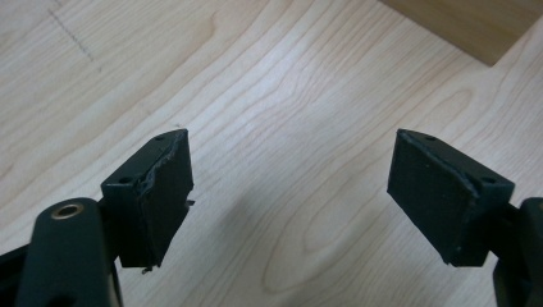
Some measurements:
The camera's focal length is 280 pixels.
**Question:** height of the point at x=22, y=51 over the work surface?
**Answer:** It's 0.0cm up.

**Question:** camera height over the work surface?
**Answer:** It's 11.6cm up.

